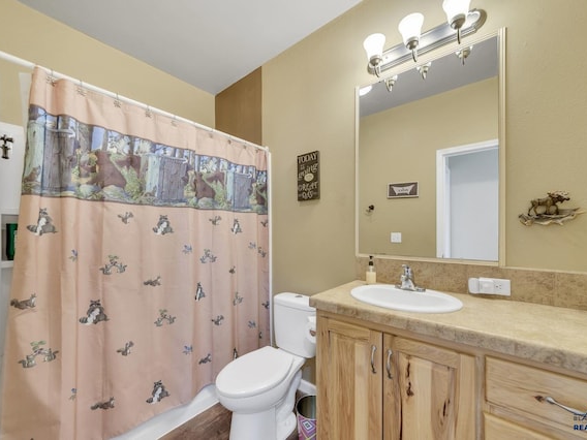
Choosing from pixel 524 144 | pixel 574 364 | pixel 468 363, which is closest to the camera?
pixel 574 364

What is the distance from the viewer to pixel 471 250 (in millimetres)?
1173

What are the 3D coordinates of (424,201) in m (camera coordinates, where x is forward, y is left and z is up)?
(1.33, -0.72, 0.10)

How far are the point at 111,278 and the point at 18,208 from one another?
472 mm

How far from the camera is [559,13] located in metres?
0.99

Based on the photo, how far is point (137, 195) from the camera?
1.39 m

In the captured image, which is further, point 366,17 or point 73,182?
point 366,17

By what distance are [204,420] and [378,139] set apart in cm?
206

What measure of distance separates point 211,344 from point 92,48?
232 cm

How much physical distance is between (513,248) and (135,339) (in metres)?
1.91

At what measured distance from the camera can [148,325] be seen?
141 cm

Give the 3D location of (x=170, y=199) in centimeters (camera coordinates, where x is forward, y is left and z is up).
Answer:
(151, 72, 12)

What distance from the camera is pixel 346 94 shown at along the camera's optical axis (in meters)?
1.61

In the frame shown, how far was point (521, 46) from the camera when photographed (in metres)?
1.07

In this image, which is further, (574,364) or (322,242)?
(322,242)

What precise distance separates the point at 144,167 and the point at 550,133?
6.38 feet

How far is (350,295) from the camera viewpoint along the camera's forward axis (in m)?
1.18

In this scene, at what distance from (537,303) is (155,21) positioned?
2703 mm

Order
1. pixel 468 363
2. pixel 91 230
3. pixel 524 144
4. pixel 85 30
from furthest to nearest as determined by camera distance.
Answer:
1. pixel 85 30
2. pixel 91 230
3. pixel 524 144
4. pixel 468 363

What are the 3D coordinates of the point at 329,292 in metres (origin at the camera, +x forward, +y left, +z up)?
(1.24, -0.18, -0.36)

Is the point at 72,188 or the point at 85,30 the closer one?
the point at 72,188

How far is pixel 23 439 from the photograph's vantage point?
3.53 feet

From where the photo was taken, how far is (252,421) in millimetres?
1310
